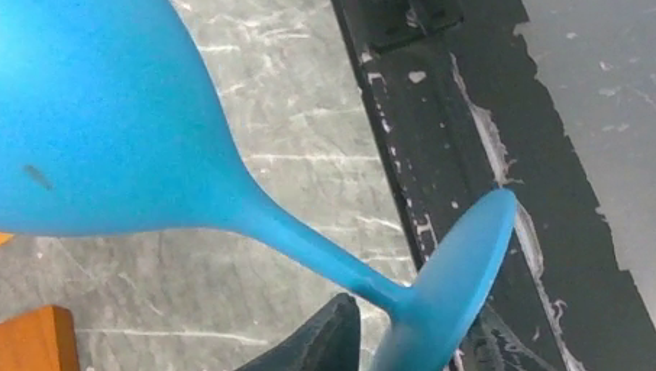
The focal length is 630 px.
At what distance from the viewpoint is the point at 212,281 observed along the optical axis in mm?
425

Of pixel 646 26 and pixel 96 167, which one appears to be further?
pixel 646 26

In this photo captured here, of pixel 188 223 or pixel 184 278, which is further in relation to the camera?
pixel 184 278

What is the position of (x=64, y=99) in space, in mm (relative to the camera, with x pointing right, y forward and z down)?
(-48, 127, -15)

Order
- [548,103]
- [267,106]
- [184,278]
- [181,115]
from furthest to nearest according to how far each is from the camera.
[267,106] → [184,278] → [548,103] → [181,115]

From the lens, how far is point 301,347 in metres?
0.110

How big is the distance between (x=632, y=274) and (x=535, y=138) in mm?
106

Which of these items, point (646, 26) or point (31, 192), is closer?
point (31, 192)

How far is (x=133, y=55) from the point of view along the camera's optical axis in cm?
13.4

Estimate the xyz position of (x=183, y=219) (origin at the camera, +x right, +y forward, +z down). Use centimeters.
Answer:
(-3.1, 14.5, 0.8)

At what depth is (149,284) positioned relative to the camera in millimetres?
438

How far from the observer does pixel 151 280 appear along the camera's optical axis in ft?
1.440

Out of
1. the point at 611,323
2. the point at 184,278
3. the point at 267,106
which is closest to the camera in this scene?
the point at 611,323

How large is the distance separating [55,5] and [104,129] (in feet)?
0.077

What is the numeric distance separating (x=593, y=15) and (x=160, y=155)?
1.214 feet

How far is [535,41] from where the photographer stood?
42.0 cm

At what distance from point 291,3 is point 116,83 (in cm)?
38.6

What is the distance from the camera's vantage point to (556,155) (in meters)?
0.383

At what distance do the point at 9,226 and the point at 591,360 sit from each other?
11.79 inches

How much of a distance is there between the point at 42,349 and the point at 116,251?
0.077m

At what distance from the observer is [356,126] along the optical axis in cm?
44.0

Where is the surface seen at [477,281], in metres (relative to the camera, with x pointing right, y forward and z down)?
(0.030, 0.123, 0.019)

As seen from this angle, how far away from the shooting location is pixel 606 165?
1.220ft
